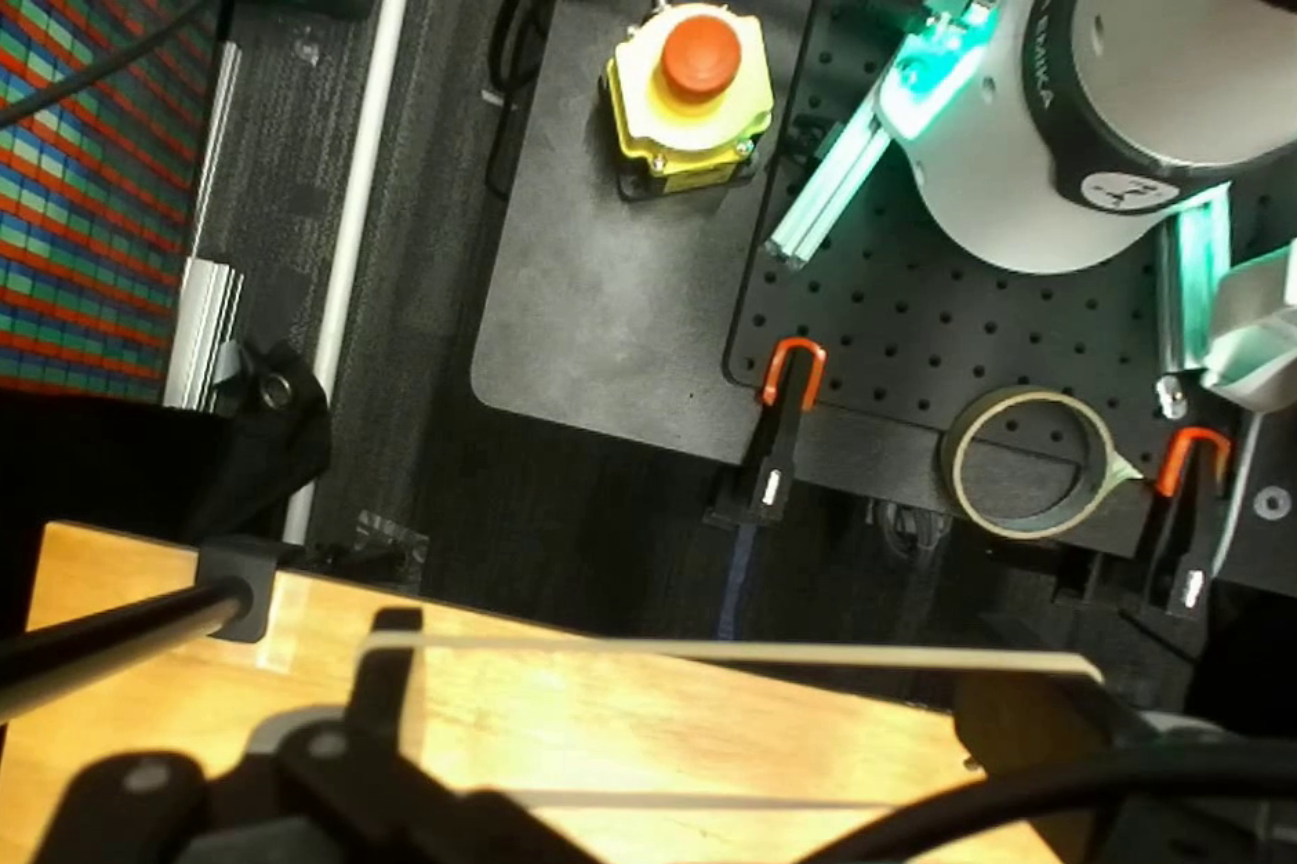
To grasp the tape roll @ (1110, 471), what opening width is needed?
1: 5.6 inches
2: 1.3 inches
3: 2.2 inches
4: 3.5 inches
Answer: 4: 3.5 inches
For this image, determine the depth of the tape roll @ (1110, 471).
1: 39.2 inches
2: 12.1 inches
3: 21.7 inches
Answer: 3: 21.7 inches
